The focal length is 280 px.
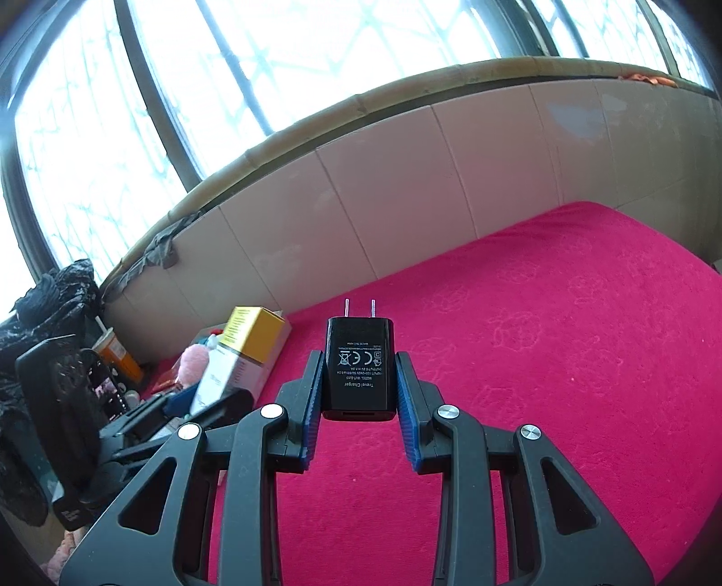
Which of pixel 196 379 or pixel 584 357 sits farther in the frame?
pixel 196 379

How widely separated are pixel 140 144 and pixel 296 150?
566 mm

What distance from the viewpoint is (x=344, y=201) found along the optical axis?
0.434m

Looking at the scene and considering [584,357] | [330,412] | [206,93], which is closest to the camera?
[330,412]

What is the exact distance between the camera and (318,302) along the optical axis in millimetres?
528

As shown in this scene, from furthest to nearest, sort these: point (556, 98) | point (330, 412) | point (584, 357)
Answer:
point (556, 98), point (584, 357), point (330, 412)

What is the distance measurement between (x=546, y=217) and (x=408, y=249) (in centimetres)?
27.3

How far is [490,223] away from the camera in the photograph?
1.460 feet

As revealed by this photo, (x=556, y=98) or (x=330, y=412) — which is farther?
(x=556, y=98)

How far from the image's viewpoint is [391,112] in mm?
396

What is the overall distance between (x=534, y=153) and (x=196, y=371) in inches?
25.95

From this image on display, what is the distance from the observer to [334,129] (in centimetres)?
41.7

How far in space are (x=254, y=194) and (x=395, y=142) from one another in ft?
0.803

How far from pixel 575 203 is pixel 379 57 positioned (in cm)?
53.4

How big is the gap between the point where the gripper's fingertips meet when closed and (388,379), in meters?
0.024

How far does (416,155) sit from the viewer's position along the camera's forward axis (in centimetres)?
39.4

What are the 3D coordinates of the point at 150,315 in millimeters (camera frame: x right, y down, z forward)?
(-516, 52, 555)

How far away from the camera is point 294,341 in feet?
1.485

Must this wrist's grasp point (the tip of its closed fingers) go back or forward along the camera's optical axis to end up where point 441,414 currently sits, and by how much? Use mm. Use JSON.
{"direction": "back", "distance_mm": 51}

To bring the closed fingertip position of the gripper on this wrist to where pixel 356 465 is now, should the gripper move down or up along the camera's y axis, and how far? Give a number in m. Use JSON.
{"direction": "down", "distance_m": 0.125}

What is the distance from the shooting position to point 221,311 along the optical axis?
0.543 meters

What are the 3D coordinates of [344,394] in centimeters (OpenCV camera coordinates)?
(-0.5, 3.9, 10.5)

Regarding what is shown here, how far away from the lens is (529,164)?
0.385 m

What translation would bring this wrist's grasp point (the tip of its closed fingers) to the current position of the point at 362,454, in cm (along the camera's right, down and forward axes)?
(0.3, 11.7, 10.7)

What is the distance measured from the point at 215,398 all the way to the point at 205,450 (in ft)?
0.371

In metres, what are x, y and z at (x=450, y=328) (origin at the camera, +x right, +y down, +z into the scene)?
(0.113, 0.041, 0.324)

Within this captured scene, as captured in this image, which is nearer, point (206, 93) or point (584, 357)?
point (584, 357)
